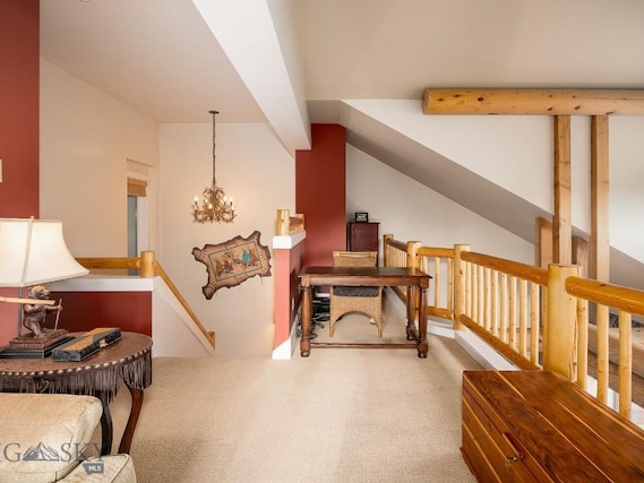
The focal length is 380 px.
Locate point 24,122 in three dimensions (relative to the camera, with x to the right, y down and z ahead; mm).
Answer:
(-1686, -674, 2216)

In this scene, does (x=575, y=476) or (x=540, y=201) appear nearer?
(x=575, y=476)

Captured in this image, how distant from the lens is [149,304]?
121 inches

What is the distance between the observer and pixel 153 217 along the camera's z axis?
234 inches

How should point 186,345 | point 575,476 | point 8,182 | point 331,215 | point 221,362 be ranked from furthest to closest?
point 331,215 → point 186,345 → point 221,362 → point 8,182 → point 575,476

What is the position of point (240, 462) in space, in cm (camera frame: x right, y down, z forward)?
(-39, 105, 184)

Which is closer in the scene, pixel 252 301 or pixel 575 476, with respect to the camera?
pixel 575 476

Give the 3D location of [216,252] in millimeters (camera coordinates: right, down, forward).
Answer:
(-1651, 178, 6058)

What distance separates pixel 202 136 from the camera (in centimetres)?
602

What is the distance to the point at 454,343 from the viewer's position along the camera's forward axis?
3.49 m

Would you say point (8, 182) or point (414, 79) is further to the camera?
point (414, 79)

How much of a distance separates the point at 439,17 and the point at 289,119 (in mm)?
1706

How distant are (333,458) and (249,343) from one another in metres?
4.32

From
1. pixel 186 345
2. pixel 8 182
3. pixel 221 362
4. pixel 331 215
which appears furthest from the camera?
pixel 331 215

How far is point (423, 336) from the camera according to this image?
10.2 feet

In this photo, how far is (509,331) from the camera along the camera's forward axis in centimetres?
250

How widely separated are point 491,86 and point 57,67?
4415 mm

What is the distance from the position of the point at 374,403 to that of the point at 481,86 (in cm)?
350

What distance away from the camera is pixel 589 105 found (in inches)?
156

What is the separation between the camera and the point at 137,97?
4.73 m

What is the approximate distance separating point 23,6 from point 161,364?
2495 millimetres

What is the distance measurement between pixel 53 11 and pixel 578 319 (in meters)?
3.94

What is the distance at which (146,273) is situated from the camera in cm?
308
